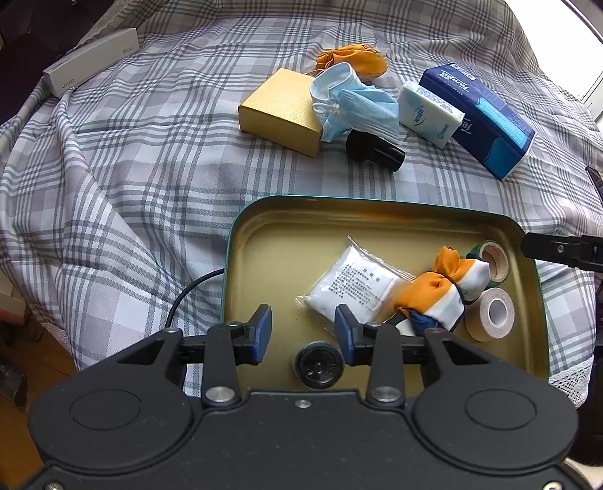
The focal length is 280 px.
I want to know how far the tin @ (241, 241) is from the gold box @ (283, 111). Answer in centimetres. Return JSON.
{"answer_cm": 12.6}
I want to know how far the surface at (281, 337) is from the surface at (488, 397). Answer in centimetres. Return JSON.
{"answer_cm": 17.3}
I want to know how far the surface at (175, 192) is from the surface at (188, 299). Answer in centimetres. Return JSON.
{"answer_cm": 10.0}
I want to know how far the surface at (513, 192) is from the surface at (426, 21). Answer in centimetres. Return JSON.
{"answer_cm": 43.0}
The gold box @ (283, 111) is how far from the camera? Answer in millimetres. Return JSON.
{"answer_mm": 240}
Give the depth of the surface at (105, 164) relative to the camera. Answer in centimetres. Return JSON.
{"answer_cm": 24.4}
